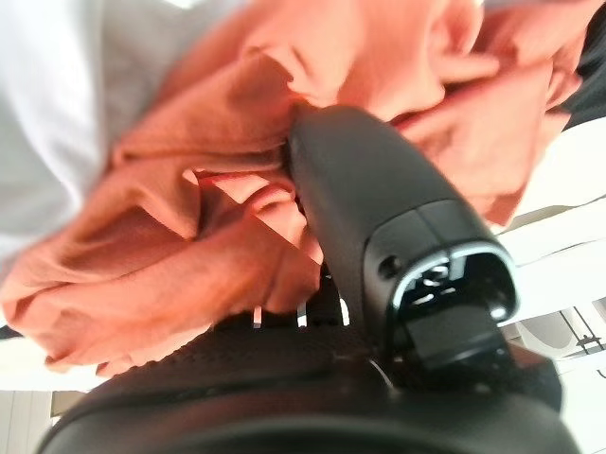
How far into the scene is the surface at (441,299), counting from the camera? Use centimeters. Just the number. 5.2
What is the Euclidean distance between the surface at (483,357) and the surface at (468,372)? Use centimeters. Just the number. 0.3
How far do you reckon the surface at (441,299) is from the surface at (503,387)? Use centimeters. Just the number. 1.6
